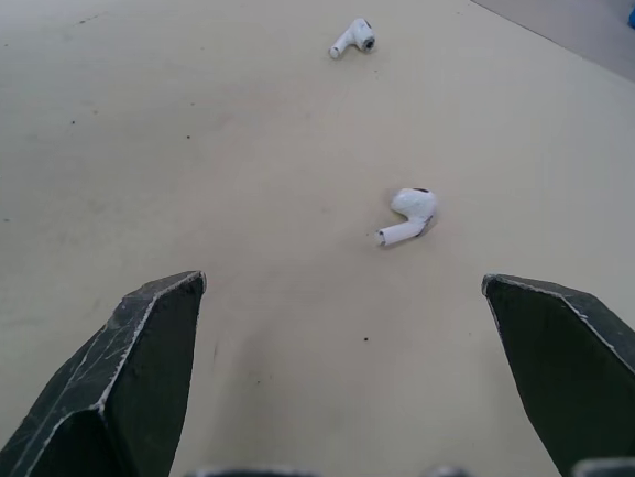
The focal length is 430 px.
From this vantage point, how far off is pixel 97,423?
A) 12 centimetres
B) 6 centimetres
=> B)
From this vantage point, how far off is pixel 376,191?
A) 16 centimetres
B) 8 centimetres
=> A)
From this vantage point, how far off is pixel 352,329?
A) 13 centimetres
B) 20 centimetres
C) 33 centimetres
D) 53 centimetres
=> A)
